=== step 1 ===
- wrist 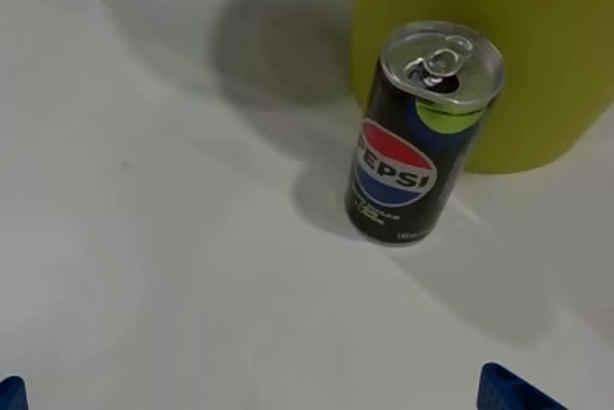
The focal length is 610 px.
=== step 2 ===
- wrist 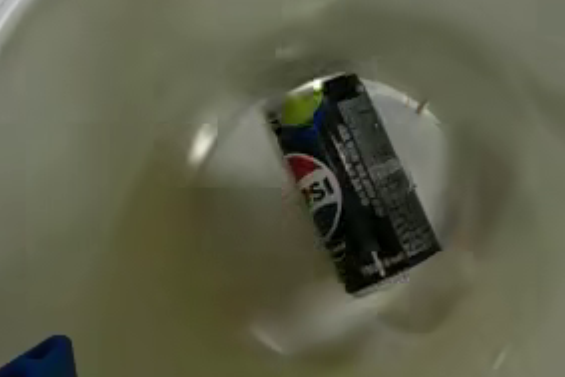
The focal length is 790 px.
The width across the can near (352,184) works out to 0.050m.
